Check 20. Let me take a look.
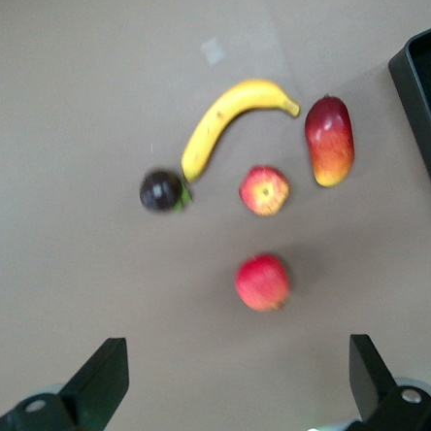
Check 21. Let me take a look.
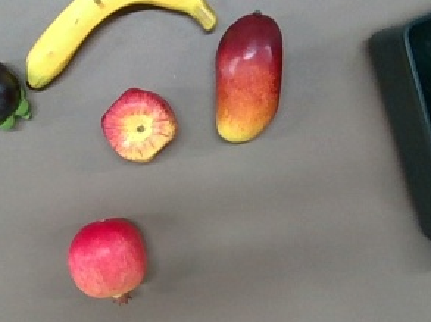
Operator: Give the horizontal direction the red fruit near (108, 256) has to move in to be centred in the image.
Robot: right
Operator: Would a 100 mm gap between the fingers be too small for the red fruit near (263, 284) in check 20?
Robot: nope
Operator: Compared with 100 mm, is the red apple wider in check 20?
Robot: nope
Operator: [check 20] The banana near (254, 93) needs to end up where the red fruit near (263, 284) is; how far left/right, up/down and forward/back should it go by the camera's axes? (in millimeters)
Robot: right by 11, down by 260, forward by 28
